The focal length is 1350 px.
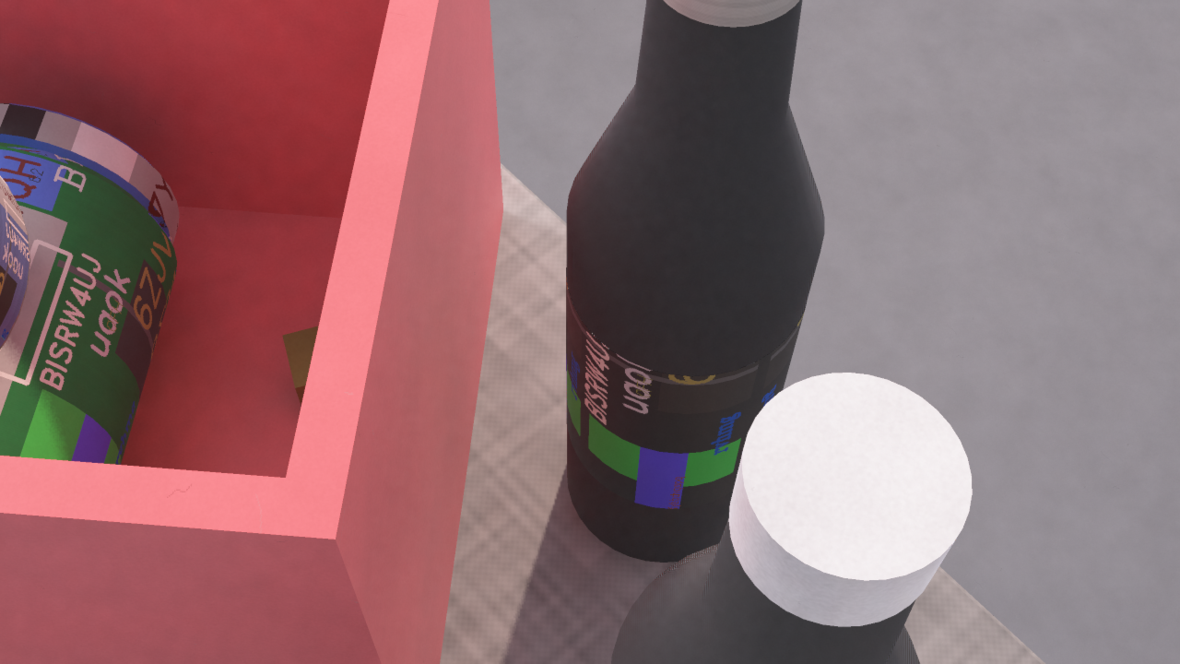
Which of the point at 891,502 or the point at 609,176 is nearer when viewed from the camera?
the point at 891,502

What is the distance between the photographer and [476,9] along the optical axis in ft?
1.22

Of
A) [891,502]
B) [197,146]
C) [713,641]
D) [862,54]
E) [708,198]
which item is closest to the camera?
[891,502]

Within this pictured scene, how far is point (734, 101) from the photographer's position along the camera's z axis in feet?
0.85

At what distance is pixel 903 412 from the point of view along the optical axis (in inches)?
7.15

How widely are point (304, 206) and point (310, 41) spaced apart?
0.276ft

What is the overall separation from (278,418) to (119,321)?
6.8cm

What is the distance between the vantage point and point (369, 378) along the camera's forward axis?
256mm

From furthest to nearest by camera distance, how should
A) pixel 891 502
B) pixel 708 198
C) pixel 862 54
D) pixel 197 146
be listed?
1. pixel 862 54
2. pixel 197 146
3. pixel 708 198
4. pixel 891 502

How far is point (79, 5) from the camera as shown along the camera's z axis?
1.307 feet

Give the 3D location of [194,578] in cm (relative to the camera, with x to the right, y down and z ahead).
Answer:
(-7.6, 4.7, 25.9)

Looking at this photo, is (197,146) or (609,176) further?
(197,146)

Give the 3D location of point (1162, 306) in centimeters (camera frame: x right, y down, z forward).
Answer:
(62.8, -2.8, 148.2)

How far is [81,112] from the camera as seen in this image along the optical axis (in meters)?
0.44

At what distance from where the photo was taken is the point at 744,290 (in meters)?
0.29

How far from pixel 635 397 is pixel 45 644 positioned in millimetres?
146

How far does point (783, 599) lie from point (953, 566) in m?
1.20

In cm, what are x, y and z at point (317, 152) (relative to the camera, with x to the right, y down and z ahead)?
(-9.0, -5.9, 44.9)

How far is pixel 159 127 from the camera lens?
44.4 cm

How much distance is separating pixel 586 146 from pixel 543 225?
1122mm

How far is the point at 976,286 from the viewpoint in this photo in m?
1.49

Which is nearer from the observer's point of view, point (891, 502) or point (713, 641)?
point (891, 502)

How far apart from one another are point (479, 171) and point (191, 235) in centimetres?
12.7
